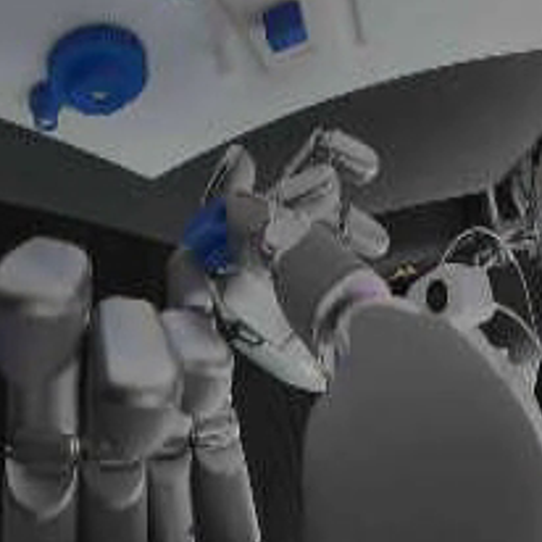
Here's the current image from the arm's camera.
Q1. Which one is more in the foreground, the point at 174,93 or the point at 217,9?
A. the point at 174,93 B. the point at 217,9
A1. B

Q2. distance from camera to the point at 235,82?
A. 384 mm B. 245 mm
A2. B

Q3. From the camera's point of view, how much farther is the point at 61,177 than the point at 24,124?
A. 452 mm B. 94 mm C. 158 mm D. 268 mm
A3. B

